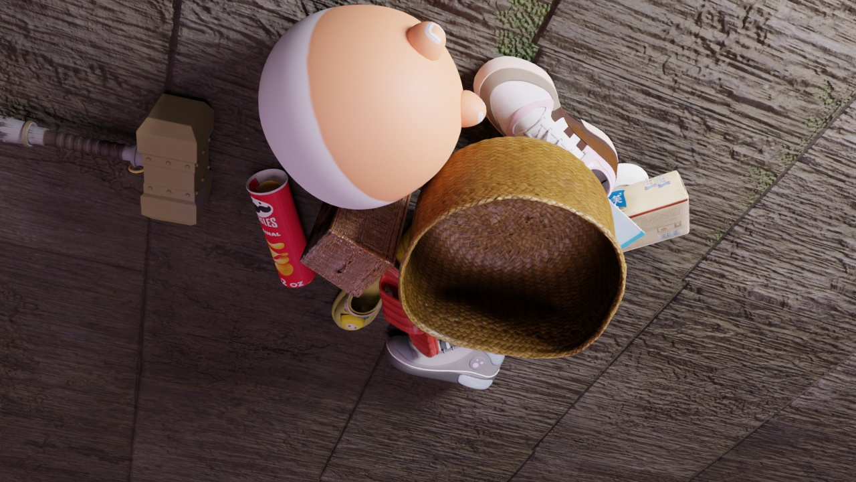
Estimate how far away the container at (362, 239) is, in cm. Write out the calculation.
Opposite edges: (301, 261), (410, 195)
True size across the view ≈ 20.6 cm
Apparent size = √((410 − 301)² + (261 − 195)²) = 127 px
Focal length ≈ 610 px
Depth = focal length × true size / apparent size = 610 × 20.6 / 127 = 98.9 cm
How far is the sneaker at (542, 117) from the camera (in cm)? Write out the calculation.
Opposite edges: (484, 63), (612, 191)
True size across the view ≈ 27.6 cm
Apparent size = √((612 − 484)² + (191 − 63)²) = 181 px
Depth = focal length × true size / apparent size = 610 × 27.6 / 181 = 93.0 cm
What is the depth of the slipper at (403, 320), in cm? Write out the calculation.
Opposite edges: (383, 274), (431, 357)
True size across the view ≈ 18.0 cm
Apparent size = √((431 − 383)² + (357 − 274)²) = 96 px
Depth = focal length × true size / apparent size = 610 × 18.0 / 96 = 114.4 cm
